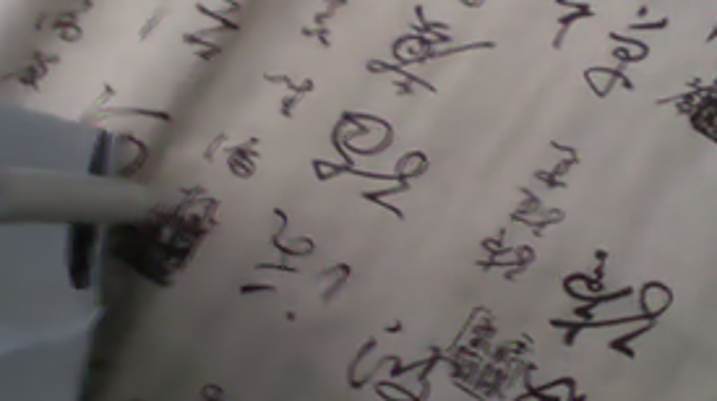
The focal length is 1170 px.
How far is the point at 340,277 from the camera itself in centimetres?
46.2

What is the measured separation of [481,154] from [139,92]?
0.135 meters

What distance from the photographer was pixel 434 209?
460mm

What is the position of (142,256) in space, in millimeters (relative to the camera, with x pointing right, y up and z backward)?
(-86, -22, -468)

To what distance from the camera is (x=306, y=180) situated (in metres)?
0.464

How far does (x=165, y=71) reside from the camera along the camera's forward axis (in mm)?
460

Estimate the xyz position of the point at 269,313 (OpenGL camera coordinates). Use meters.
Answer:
(-0.035, -0.045, -0.464)

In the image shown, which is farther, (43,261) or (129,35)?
(129,35)

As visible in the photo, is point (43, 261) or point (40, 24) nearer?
point (43, 261)

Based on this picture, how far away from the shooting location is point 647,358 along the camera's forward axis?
45.2 cm

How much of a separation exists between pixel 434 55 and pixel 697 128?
0.348ft

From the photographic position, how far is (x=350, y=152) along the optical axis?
1.519 ft

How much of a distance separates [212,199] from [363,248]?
2.48 inches

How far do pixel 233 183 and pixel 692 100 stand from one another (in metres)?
0.182

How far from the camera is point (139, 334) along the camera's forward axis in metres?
0.468

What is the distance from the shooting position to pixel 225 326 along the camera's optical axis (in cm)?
46.5

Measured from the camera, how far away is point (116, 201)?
35.3cm

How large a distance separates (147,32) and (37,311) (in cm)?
14.7

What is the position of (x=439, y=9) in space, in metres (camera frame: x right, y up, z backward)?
(0.032, 0.075, -0.462)

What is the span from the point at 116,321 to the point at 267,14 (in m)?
0.135

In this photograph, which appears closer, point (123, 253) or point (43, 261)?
point (43, 261)
